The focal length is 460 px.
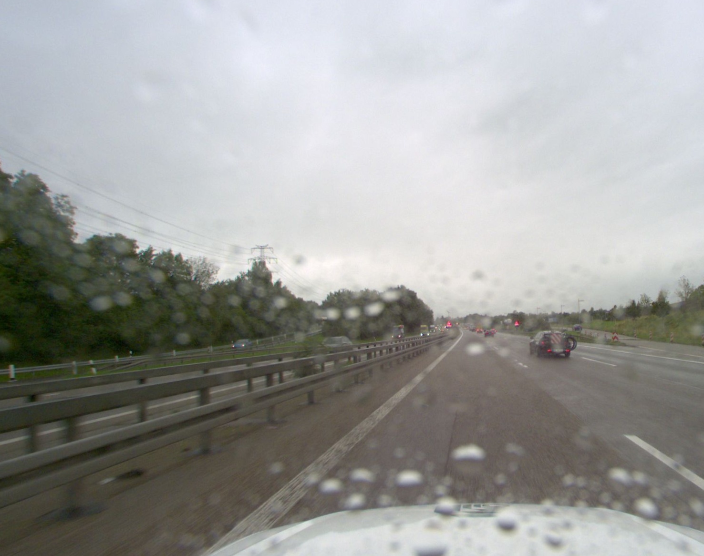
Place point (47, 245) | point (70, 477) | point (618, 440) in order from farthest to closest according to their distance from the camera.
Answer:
1. point (47, 245)
2. point (618, 440)
3. point (70, 477)

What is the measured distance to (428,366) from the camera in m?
19.3

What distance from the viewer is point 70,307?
47937mm

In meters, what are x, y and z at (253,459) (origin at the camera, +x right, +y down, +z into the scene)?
(-1.15, 2.22, 5.98)

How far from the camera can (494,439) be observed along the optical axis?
19.8ft

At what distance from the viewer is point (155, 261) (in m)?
73.0

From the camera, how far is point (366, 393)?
1173 cm

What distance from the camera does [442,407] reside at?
343 inches

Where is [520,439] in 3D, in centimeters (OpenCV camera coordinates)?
(228, 216, 577)

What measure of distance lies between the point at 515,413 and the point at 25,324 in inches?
1761

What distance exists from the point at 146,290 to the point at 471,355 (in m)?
52.0

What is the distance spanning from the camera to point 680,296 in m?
67.5

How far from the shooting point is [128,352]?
51185 mm

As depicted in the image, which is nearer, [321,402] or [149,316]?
[321,402]

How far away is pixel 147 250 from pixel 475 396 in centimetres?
6997

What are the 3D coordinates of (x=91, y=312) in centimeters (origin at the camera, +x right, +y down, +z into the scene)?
(-2300, 347, 5010)

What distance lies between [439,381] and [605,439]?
26.4 ft

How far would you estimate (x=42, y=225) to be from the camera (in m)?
45.2

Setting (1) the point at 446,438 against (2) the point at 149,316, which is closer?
(1) the point at 446,438

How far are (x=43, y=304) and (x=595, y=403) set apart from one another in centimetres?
4940

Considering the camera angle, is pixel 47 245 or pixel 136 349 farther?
pixel 136 349

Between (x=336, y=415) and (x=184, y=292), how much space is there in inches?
2759

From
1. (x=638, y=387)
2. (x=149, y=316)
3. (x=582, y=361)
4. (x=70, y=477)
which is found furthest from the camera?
(x=149, y=316)
